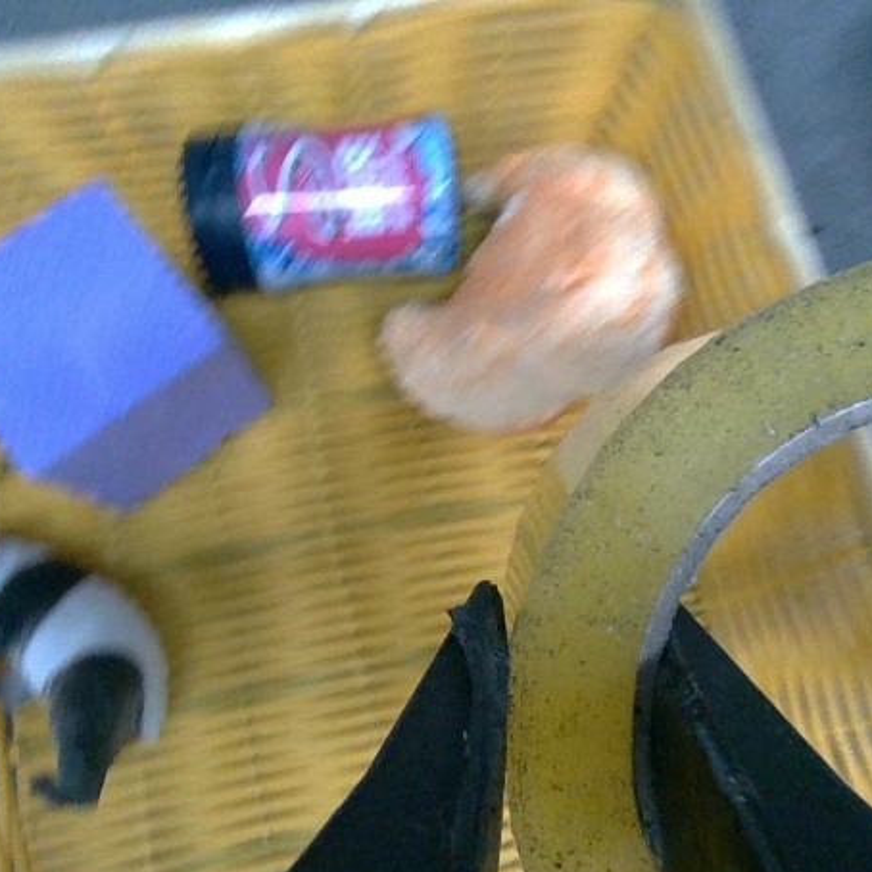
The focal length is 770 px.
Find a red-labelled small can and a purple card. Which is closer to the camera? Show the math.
Red-labelled small can: at (327, 202), depth ≈ 21.8 cm
Purple card: at (75, 344), depth ≈ 18.3 cm
Compare the depths: 18.3 < 21.8
Answer: purple card
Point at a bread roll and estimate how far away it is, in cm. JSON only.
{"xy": [546, 290], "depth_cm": 20.8}
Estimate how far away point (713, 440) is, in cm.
8.5
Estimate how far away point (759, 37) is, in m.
0.301
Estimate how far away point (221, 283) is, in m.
0.230
